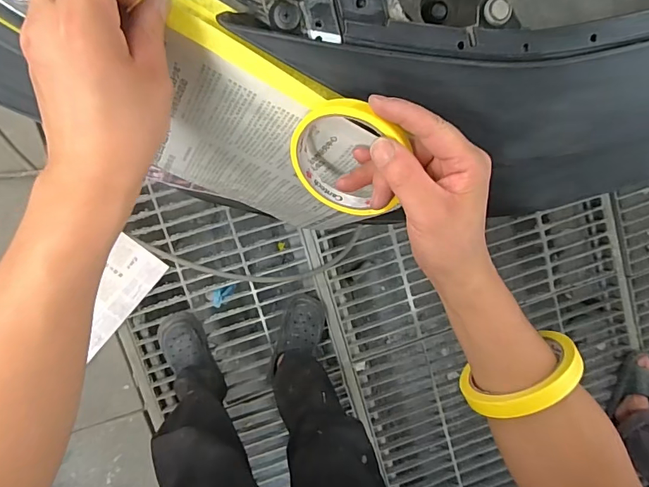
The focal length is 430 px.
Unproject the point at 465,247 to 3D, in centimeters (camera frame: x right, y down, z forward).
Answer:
(9.8, 0.3, 30.6)

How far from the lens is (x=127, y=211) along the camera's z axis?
0.833 feet

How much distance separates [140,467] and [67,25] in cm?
132.6

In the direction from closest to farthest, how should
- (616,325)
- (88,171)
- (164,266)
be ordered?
(88,171), (164,266), (616,325)

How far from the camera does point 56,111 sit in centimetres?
22.8

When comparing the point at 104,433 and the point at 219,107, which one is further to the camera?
the point at 104,433

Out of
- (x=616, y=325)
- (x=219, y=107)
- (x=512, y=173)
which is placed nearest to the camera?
(x=219, y=107)

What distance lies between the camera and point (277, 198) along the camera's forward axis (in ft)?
1.49

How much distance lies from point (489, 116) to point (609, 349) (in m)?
1.46

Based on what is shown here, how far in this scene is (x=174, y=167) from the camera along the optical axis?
0.43m

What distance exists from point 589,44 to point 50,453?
0.46 metres

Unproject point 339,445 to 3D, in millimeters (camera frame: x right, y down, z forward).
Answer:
(29, 382, 826)

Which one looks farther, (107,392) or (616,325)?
(616,325)

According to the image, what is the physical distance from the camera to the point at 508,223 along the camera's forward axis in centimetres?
141.9

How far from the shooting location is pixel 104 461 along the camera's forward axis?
3.960 feet

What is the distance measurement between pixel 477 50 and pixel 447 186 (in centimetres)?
10.3

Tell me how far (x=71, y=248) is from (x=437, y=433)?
144.3 centimetres

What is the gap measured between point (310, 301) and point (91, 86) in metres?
1.00

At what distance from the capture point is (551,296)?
4.316 ft

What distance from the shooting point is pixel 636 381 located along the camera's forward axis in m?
1.31

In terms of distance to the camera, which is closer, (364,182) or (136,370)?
(364,182)

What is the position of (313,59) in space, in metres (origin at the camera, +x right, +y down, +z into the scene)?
(-0.008, -0.126, 0.295)

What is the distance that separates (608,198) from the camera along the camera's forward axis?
129.3 centimetres
